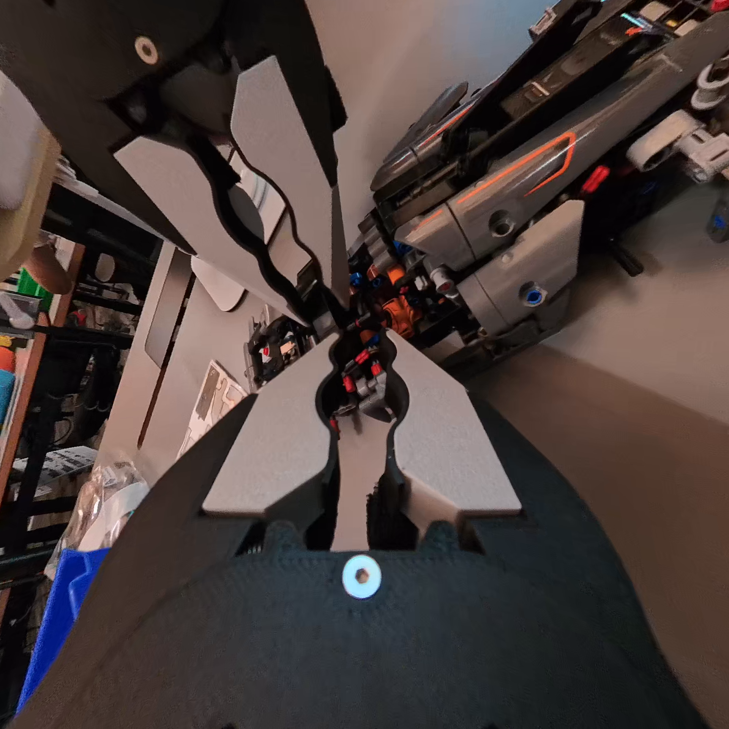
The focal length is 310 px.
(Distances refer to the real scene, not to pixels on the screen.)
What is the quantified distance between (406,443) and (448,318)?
7.5cm

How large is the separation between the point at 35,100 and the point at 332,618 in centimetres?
16.5

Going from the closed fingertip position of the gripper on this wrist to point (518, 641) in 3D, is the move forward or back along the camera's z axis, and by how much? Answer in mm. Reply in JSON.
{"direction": "back", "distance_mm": 109}

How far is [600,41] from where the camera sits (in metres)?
0.098

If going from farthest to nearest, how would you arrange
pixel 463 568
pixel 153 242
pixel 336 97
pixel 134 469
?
pixel 153 242
pixel 134 469
pixel 336 97
pixel 463 568

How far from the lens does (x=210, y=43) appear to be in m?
0.093

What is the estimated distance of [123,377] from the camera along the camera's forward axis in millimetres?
524

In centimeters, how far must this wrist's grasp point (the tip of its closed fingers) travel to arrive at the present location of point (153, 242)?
119.6

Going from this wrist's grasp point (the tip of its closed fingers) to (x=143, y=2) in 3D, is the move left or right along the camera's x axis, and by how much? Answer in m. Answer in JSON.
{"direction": "left", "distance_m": 0.061}

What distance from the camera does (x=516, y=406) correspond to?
0.475 ft

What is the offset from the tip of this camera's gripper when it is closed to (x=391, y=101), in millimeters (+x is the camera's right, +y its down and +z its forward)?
(20, -182, 79)

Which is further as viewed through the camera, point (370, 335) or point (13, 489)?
point (13, 489)

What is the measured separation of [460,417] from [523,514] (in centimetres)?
2.9

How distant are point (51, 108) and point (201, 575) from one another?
0.147 m

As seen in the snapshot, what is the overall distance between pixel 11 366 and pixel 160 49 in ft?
6.845

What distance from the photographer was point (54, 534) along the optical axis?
1.801 meters

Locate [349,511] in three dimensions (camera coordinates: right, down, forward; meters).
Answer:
(-0.010, 0.093, 0.193)

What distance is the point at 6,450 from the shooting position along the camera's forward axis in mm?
1290

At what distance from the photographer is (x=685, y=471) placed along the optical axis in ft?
0.354

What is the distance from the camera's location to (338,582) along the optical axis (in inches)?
1.92

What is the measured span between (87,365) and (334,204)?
209.9 centimetres

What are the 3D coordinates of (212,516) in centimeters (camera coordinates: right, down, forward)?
(-3.1, 3.1, 6.2)

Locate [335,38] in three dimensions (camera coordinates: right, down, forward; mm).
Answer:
(-27, -310, 291)

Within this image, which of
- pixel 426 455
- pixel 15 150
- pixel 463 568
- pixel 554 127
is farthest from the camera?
pixel 15 150

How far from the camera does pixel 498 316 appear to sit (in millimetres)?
116

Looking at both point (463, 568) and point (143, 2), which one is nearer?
point (463, 568)

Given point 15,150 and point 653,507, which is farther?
point 15,150
